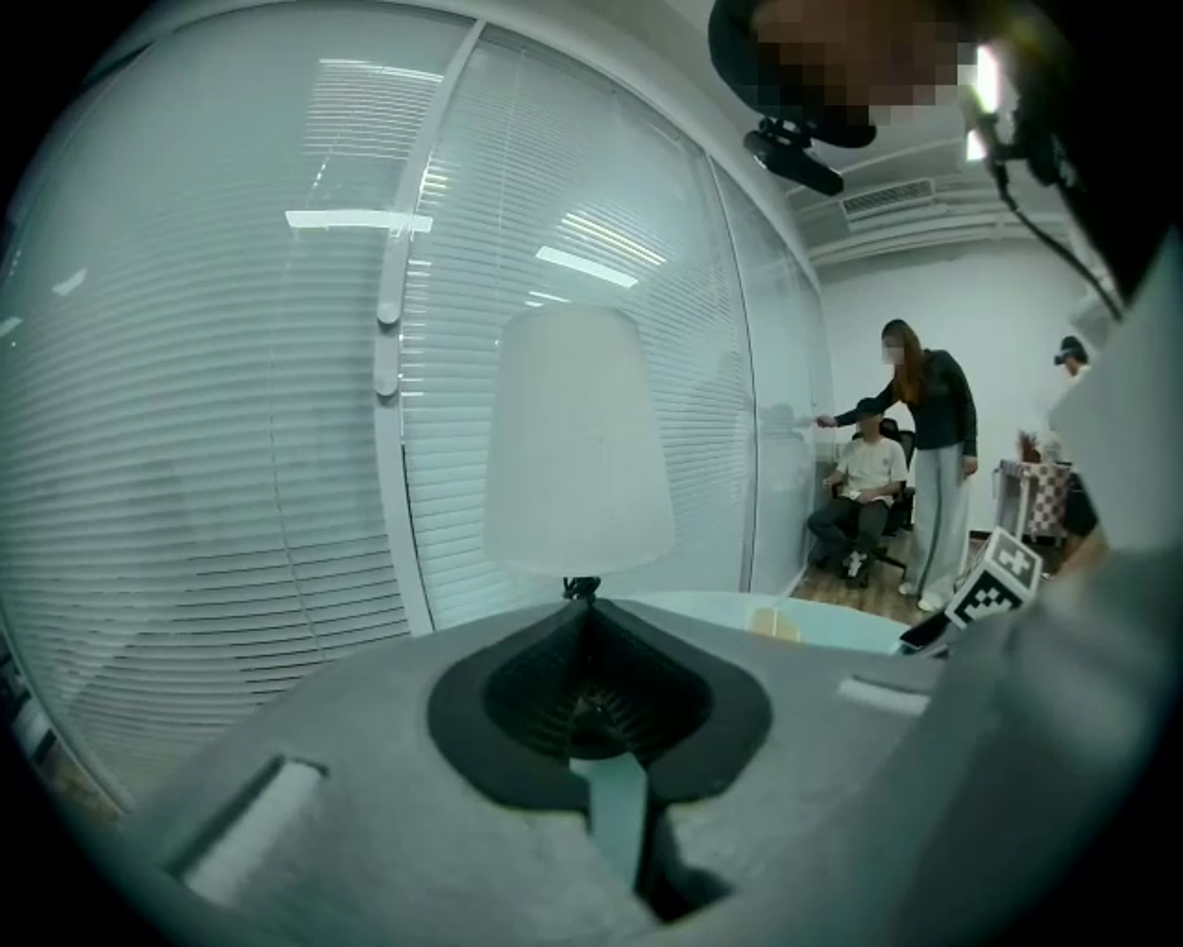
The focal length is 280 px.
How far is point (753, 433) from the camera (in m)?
0.958
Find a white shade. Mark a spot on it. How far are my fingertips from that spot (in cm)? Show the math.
Where the fingertips would meet: pixel (612, 598), depth ≈ 11.0 cm
White shade: pixel (577, 489), depth ≈ 15.7 cm
Forward = object depth - fingertip depth = 15.7 - 11.0 = 4.7 cm
Right of the fingertips ≈ -1.7 cm
Down from the fingertips ≈ -4.2 cm
Straight-line distance = √(forward² + right² + down²) = √(4.7² + (-1.7)² + (-4.2)²) = 6.5 cm
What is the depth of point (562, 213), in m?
0.444
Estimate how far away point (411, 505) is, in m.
0.339
